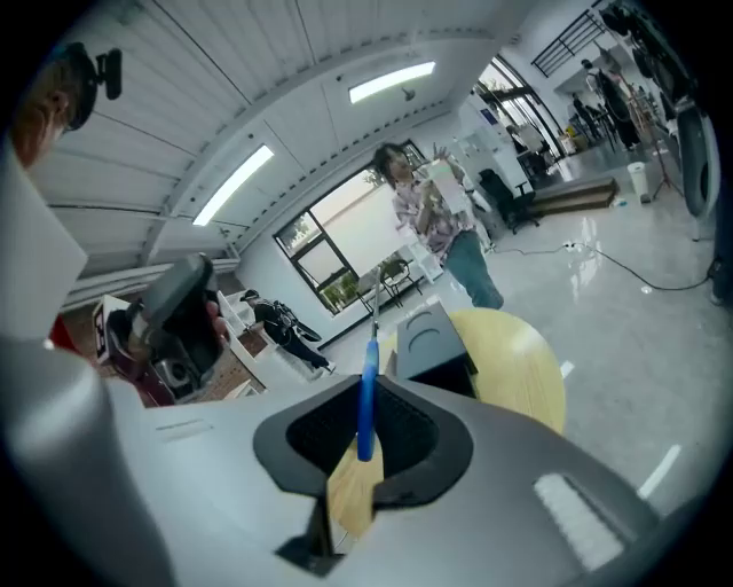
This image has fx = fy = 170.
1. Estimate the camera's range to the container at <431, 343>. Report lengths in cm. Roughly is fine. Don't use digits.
thirty-three centimetres
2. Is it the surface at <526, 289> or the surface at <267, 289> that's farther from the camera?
the surface at <267, 289>
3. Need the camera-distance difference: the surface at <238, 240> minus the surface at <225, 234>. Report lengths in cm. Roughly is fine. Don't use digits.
eighty-nine centimetres
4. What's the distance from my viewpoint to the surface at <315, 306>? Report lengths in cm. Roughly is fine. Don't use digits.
three hundred forty-four centimetres
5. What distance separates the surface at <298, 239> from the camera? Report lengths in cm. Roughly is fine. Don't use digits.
three hundred twenty-nine centimetres
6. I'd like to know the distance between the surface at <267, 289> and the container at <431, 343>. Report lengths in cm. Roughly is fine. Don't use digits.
three hundred seventy-two centimetres
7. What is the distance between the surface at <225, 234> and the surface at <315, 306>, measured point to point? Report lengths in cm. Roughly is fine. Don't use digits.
two hundred eight centimetres
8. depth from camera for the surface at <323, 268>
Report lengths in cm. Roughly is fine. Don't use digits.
three hundred forty-two centimetres
